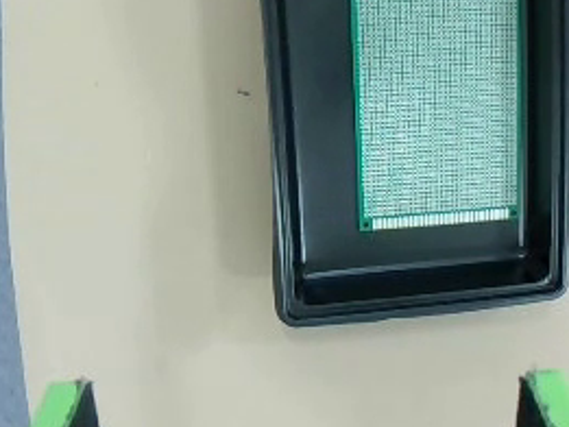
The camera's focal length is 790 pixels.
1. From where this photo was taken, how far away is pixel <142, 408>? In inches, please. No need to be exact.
16
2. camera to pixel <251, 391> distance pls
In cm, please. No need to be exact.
40
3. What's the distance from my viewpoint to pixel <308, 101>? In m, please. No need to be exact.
0.35
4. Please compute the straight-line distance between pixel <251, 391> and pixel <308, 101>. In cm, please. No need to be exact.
15
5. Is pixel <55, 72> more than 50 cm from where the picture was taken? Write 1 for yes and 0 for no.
0
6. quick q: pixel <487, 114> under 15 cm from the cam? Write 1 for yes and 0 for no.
0
